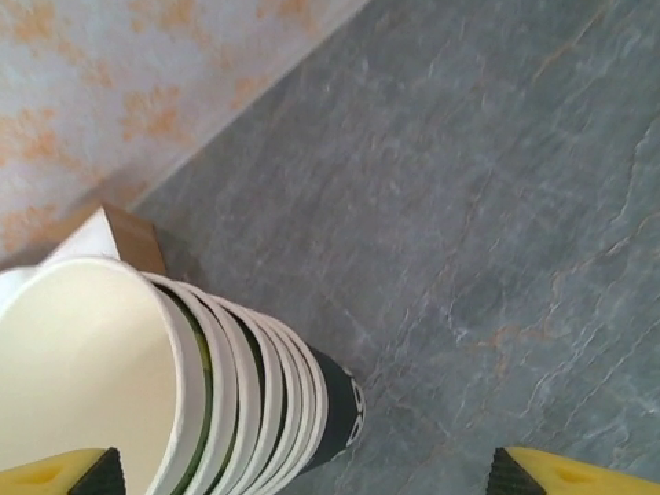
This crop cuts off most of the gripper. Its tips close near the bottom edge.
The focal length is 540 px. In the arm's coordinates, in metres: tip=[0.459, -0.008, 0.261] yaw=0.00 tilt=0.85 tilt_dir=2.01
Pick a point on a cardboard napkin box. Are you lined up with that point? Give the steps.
Cardboard napkin box: at (134, 233)
Going straight down, the gripper lands at: (491, 445)
Error right in the picture ≈ -0.241 m
Error up in the picture ≈ 0.153 m
Picture right, in the arm's axes = (cos(yaw), sin(yaw)) = (cos(0.00), sin(0.00)) = (1.000, 0.000)
Picture up, in the arm's axes = (-sin(yaw), cos(yaw)) = (0.000, 1.000)
Move = error right · picture right + error up · picture up = -0.241 · (1.000, 0.000) + 0.153 · (0.000, 1.000) = (-0.241, 0.153) m
Target = tip + move = (0.459, -0.008) + (-0.241, 0.153) = (0.218, 0.145) m
Distance to move = √((-0.241)² + 0.153²) = 0.285 m
Lined up (within 0.02 m)? 0.285 ≥ 0.02, so no
